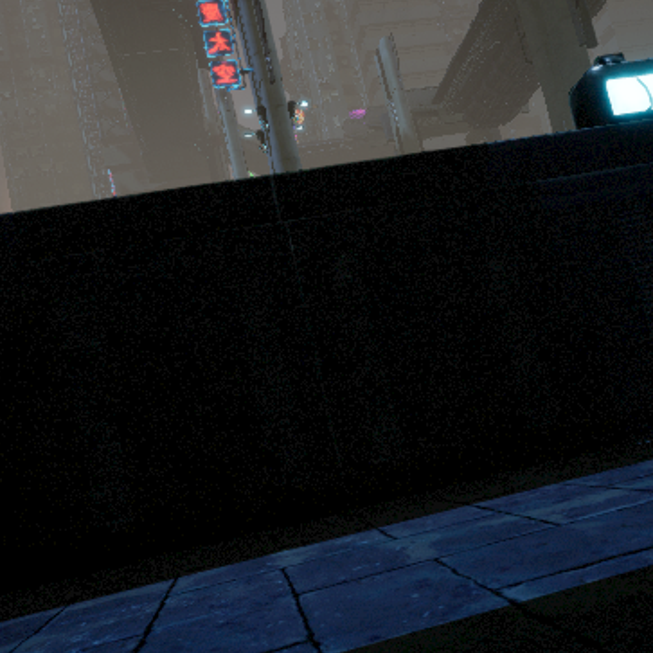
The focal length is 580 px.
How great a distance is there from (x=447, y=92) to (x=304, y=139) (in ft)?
122

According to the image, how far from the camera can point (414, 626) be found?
1.11m

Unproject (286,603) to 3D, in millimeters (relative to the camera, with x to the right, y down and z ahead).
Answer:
(-108, 752, 1482)

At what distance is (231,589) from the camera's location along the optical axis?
179 cm

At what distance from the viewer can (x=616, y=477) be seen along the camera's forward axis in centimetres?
232

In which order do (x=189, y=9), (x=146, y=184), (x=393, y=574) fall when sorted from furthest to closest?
(x=146, y=184) > (x=189, y=9) > (x=393, y=574)

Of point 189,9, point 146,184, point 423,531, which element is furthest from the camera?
point 146,184

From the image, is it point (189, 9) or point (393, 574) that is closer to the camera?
point (393, 574)

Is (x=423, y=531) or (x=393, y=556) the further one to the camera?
(x=423, y=531)

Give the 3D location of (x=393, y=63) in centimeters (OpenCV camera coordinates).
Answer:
(409, -1600, 3763)

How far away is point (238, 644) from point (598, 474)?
1.91 meters

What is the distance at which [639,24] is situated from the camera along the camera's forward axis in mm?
67737

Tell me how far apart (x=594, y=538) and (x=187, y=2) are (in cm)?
4209

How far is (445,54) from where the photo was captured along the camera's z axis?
214ft

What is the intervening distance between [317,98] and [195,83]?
62.8 feet

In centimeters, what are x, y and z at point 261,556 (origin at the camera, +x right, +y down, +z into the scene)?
(-27, 95, 226)

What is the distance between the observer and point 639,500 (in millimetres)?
1808

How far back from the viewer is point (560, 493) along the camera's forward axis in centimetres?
223

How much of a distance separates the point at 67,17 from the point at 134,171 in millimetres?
23400

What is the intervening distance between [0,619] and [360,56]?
70756 millimetres

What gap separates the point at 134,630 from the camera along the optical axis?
1539 millimetres

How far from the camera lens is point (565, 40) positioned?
20562 mm

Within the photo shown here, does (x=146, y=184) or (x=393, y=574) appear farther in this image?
(x=146, y=184)
